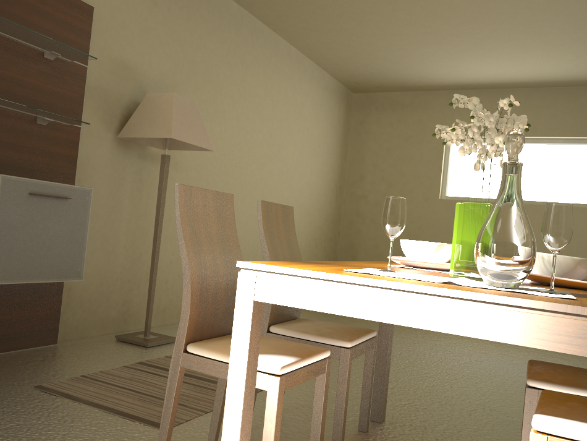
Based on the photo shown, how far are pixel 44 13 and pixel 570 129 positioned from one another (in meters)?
5.88

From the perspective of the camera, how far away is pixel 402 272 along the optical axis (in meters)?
1.75

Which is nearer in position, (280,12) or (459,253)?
(459,253)

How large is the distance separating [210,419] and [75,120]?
6.35ft

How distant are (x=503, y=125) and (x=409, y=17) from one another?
144 inches

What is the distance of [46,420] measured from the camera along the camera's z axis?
230cm

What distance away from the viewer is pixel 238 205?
549cm

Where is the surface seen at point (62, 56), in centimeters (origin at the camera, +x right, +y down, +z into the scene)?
(-144, -102, 341)

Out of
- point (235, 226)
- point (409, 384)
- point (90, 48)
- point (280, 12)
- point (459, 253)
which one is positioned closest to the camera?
point (459, 253)

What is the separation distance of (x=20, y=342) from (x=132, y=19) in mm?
2378

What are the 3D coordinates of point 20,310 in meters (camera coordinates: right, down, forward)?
(-1.67, 0.55, 3.35)

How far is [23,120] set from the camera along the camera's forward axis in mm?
3269

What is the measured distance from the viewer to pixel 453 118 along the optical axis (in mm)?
7281

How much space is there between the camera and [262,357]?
1.76 meters

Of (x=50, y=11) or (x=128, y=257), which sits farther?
(x=128, y=257)

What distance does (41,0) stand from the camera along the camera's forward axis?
3314 millimetres

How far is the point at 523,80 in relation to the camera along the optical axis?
6.61 meters

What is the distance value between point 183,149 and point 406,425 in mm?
2615

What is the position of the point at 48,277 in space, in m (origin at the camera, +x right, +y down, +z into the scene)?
(-1.39, 0.32, 3.11)

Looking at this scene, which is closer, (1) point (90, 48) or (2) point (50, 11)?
(2) point (50, 11)

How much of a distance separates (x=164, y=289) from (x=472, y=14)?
363cm

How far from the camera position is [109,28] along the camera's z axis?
385 cm

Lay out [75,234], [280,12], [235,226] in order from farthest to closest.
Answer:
1. [280,12]
2. [75,234]
3. [235,226]
